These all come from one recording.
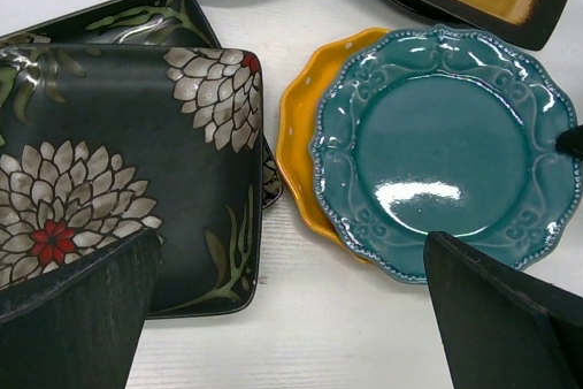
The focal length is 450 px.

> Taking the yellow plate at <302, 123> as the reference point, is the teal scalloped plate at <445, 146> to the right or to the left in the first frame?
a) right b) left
a)
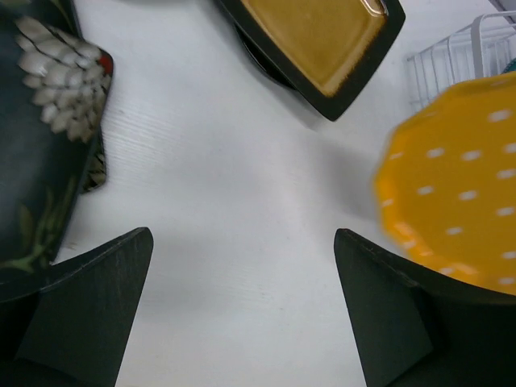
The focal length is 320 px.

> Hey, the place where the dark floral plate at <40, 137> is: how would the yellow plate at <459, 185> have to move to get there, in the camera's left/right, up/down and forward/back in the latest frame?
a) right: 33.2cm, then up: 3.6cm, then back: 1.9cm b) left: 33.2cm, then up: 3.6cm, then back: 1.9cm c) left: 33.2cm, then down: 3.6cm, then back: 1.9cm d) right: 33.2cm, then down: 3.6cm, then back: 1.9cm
b)
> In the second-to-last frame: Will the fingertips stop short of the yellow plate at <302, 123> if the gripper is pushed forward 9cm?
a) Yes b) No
a)
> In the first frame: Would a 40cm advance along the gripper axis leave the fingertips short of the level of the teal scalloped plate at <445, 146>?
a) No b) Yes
a)
